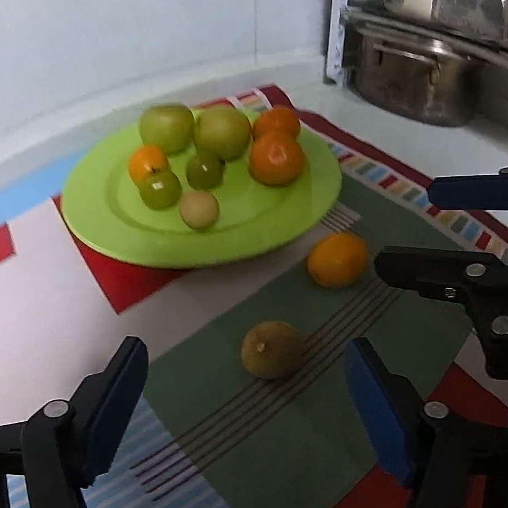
Do you know how wide the brownish-green fruit is?
29 millimetres
I want to know how far the green plate at (266, 232) is from the steel pot at (410, 80).
312 millimetres
